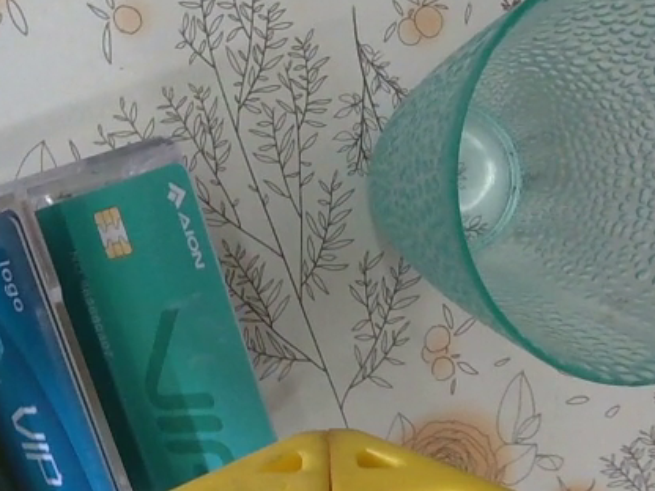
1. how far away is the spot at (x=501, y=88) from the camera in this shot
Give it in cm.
18.2 centimeters
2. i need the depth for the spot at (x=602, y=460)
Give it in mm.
227 millimeters
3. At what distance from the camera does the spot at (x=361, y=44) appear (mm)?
195 millimeters
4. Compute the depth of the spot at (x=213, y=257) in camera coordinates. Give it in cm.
12.6 centimeters
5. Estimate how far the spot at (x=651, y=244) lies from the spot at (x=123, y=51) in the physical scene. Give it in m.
0.155 meters
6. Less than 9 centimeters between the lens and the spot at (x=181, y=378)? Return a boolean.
False
